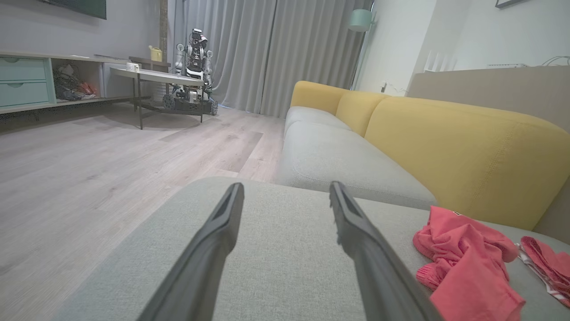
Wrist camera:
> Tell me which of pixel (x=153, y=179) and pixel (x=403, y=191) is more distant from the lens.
Checking pixel (x=153, y=179) against pixel (x=403, y=191), the farther from the camera turns out to be pixel (x=153, y=179).
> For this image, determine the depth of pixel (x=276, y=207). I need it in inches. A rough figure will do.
The scene depth at pixel (x=276, y=207) is 17 inches.
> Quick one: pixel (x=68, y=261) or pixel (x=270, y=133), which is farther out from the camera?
Between pixel (x=270, y=133) and pixel (x=68, y=261), the object deeper in the scene is pixel (x=270, y=133).
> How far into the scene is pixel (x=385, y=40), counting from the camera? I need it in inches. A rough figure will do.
From where the picture was taken, pixel (x=385, y=40) is about 98 inches away.
